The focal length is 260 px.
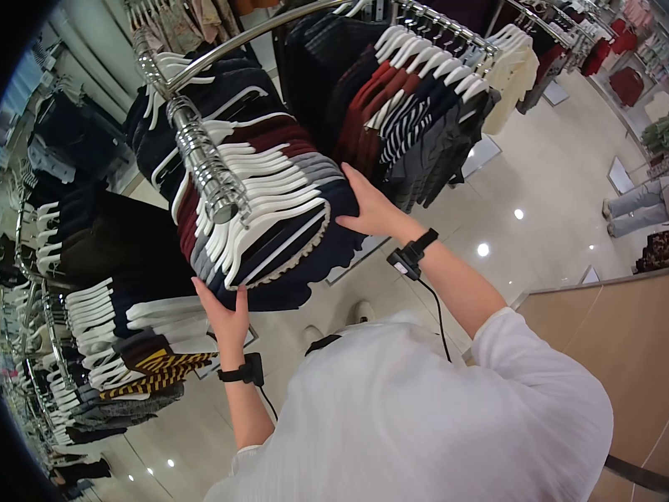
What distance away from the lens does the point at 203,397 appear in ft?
4.65

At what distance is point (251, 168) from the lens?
1.439 feet

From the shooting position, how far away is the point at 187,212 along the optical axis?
1.585 ft

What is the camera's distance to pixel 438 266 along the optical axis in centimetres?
39.4

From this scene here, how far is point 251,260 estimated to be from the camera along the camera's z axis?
45.5cm

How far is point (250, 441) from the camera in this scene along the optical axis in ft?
1.16

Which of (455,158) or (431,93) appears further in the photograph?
(455,158)

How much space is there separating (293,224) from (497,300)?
0.37m

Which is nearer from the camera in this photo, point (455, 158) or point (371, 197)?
point (371, 197)

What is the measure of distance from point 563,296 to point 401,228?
1.05 m

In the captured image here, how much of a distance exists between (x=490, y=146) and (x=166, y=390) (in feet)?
8.35

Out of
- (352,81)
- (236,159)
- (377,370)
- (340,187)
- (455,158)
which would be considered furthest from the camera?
(455,158)

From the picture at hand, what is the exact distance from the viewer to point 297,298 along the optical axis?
903 millimetres

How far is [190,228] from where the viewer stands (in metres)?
0.48

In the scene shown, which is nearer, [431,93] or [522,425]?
[522,425]

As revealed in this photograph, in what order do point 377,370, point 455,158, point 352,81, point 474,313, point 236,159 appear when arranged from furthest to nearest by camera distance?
1. point 455,158
2. point 352,81
3. point 236,159
4. point 474,313
5. point 377,370

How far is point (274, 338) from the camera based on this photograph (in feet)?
5.06

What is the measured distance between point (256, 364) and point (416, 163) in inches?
21.90

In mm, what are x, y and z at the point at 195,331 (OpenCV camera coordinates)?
(-415, 234, 655)

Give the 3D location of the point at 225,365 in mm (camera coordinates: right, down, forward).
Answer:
(-212, 213, 422)

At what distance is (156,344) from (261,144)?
0.57 metres

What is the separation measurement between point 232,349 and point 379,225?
35.4cm

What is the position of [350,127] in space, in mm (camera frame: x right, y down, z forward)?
(35, -322, 618)
